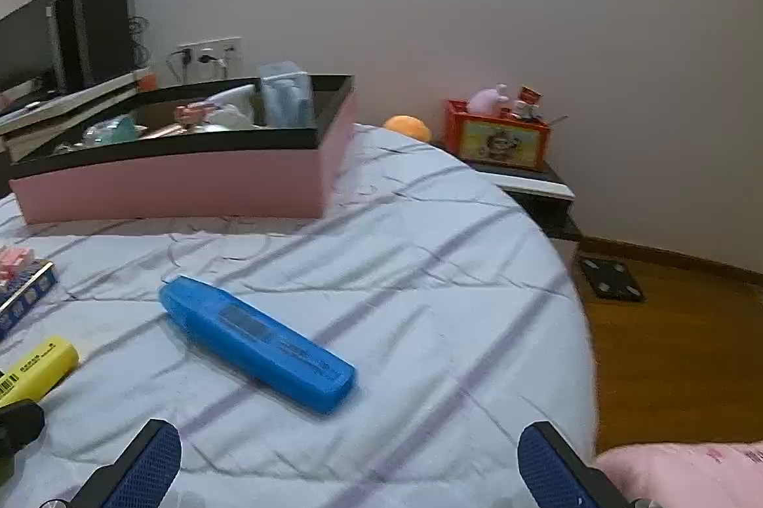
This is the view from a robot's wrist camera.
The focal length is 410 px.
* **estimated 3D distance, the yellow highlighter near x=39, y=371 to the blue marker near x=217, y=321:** 3.4 inches
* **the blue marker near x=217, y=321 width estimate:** 0.9 inches
